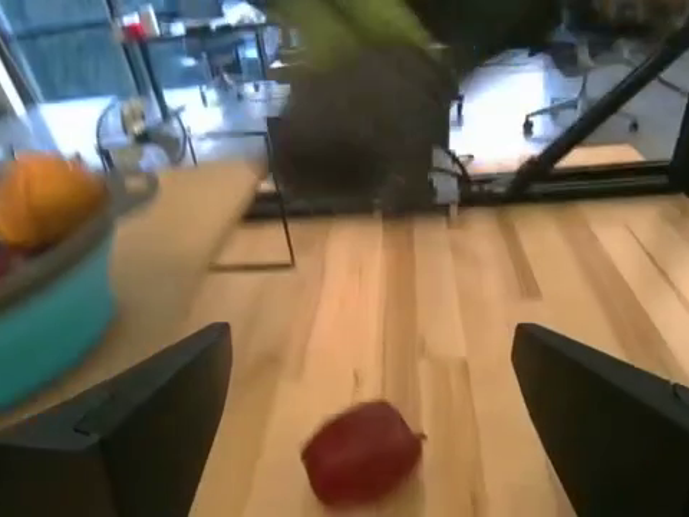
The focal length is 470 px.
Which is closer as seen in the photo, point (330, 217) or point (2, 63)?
point (330, 217)

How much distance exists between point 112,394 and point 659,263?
23.05 inches

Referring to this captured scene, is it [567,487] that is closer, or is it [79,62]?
[567,487]

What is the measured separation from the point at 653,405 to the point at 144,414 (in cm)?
7.3

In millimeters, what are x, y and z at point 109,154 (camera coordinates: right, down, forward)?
(-1445, -640, 2837)

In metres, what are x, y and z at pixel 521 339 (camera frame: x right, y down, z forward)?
(0.040, 0.018, 0.105)

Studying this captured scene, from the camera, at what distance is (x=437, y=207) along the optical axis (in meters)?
0.680

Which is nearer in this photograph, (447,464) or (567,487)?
(567,487)

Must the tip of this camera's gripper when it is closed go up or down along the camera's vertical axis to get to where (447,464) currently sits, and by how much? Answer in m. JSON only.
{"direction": "down", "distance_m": 0.136}

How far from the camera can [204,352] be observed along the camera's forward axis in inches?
3.40

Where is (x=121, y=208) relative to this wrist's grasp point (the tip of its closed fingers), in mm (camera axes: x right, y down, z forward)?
(-131, -47, 143)

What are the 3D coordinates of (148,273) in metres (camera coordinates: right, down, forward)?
(-0.149, 0.011, 0.351)

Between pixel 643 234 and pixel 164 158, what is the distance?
286.3 centimetres

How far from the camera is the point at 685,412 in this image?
6.5cm

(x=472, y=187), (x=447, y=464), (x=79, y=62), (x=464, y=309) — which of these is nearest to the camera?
(x=447, y=464)

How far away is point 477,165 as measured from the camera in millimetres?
741

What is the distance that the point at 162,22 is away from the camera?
378.7 cm

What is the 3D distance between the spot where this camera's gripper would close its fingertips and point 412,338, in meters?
0.368

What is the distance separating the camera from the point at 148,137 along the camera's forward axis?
287.3 cm

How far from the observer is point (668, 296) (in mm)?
467

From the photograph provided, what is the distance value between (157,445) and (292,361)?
0.400 m

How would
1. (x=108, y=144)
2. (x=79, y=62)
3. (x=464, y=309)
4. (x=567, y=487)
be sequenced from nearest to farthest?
(x=567, y=487)
(x=464, y=309)
(x=108, y=144)
(x=79, y=62)

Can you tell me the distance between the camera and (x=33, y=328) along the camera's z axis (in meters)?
0.229

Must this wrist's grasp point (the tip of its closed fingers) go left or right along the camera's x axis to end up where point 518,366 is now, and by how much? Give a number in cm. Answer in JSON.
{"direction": "right", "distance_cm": 3.1}

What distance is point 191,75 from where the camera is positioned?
3.956m

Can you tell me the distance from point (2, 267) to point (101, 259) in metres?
0.068

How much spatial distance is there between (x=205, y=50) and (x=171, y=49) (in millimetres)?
285
